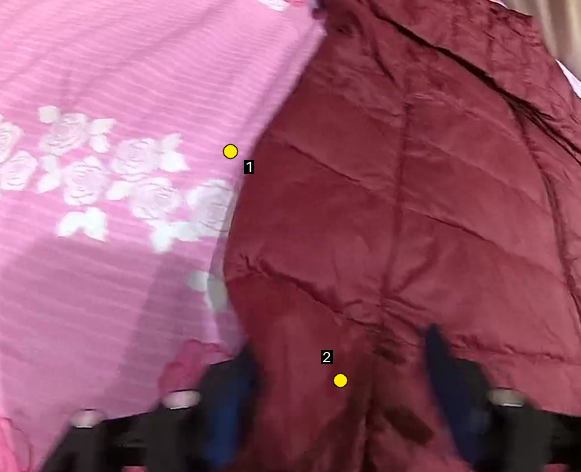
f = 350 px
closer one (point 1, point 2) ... point 2
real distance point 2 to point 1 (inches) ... 5
